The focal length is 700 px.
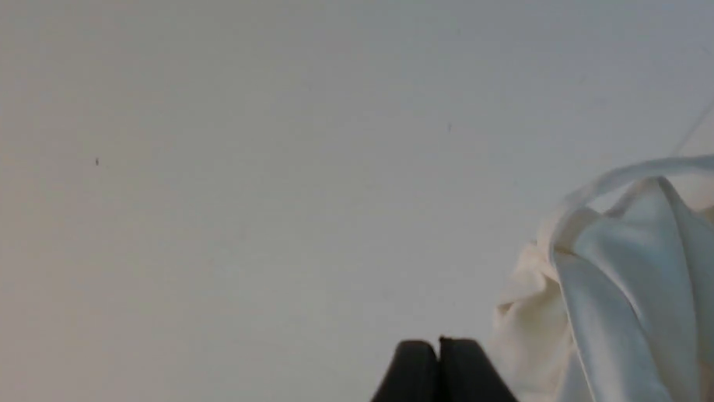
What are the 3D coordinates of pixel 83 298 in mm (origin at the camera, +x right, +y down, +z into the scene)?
(-213, 77, 567)

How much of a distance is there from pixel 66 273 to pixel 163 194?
0.107 metres

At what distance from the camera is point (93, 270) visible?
0.557 m

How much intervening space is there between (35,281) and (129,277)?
0.243 ft

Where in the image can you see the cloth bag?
[642, 320]

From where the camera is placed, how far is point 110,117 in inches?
20.12

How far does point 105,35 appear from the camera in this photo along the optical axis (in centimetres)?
49.0

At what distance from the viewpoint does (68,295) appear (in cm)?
56.7

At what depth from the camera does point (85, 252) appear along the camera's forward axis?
552 mm

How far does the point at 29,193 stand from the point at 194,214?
4.82 inches

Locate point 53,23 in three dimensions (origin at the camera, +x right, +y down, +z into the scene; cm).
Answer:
(-20.4, -12.0, 49.2)

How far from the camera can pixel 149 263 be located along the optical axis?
55.1cm

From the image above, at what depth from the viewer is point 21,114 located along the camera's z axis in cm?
51.8

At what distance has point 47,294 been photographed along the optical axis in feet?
1.864

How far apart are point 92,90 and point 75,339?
207 millimetres
